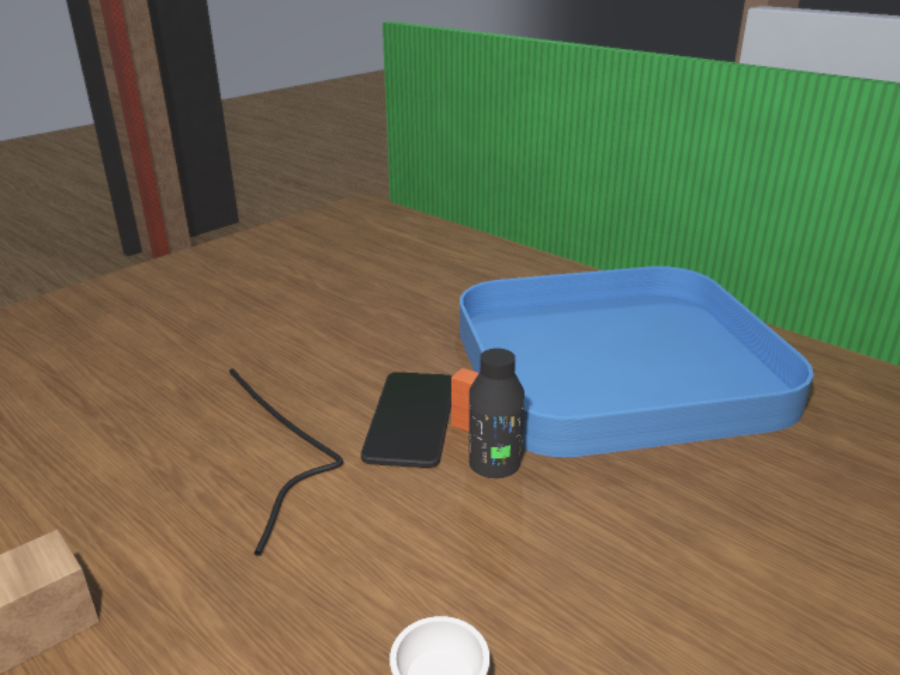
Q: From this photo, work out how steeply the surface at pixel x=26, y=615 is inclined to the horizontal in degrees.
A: 90 deg
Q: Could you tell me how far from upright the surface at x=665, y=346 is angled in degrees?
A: 90 deg
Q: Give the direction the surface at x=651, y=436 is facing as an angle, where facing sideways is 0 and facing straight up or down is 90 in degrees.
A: 0 deg
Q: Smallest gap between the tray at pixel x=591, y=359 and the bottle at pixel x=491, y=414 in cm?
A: 0.8 centimeters
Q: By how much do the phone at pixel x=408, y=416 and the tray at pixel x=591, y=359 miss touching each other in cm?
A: 2.6 centimeters
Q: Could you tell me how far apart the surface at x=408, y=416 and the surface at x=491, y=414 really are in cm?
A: 12.8 centimeters
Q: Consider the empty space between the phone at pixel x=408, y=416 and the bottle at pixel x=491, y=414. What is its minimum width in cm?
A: 2.5 centimeters
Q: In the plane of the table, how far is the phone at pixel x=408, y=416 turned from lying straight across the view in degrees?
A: 84 deg
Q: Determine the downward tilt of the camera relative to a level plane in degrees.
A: 29 deg
